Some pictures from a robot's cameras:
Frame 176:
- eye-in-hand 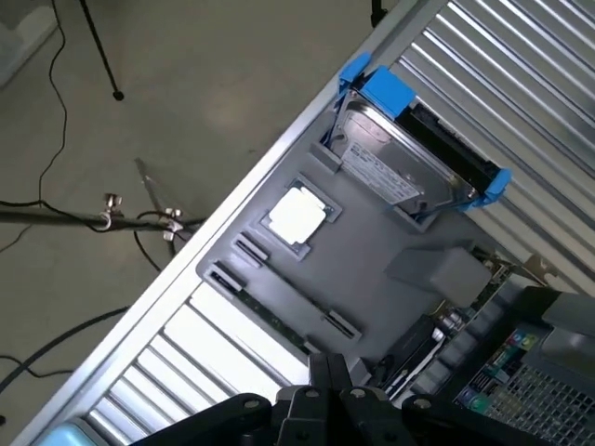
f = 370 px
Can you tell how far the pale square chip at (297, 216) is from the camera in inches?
approx. 13.6 inches
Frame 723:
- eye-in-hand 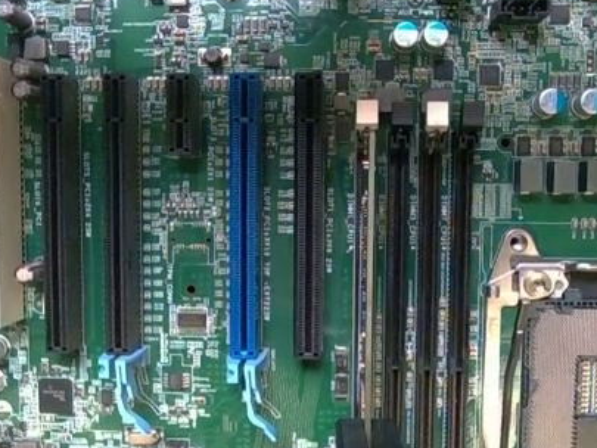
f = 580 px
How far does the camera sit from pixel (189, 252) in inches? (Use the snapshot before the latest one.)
approx. 14.2 inches
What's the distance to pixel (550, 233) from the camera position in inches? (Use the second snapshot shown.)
approx. 7.2 inches
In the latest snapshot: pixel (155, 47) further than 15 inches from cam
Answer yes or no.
no
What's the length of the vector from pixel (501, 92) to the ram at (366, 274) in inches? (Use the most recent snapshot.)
approx. 2.9 inches
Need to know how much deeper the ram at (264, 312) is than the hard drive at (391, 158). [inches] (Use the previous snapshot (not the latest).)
approx. 3.8 inches
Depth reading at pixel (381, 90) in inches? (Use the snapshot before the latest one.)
approx. 8.1 inches
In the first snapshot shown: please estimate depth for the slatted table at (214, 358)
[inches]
approx. 13.9 inches
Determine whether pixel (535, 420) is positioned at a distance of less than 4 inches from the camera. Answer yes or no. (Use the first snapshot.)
no
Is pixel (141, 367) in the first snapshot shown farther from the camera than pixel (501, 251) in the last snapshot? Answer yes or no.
yes
